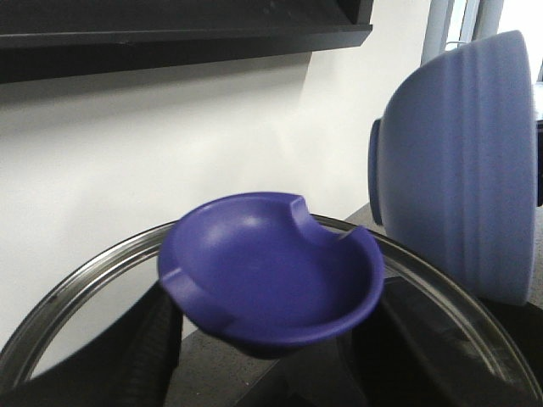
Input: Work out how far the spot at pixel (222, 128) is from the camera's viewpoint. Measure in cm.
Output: 41.5 cm.
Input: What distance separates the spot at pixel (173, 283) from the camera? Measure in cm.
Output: 10.1 cm.
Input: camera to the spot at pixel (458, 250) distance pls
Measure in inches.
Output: 7.9 in.
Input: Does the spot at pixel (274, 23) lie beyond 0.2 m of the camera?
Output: Yes.
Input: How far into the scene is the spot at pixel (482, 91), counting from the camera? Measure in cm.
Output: 18.8 cm.
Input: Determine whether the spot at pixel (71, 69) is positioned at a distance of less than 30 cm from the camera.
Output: Yes.
